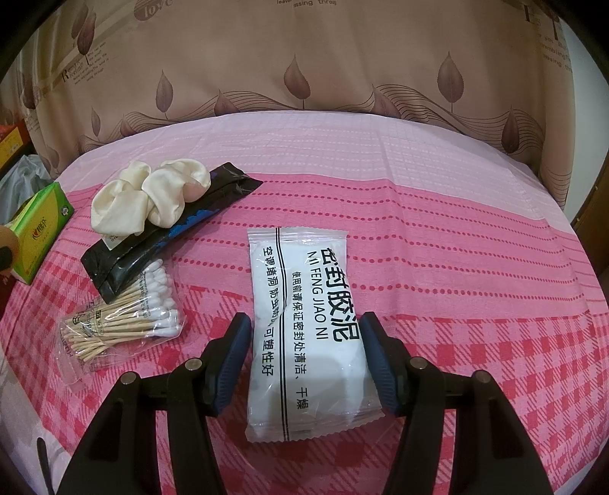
| point [138, 305] depth value | 11 cm |
| point [364, 230] distance from lens | 17 cm |
| point [323, 348] → point [235, 342] length | 4 cm |
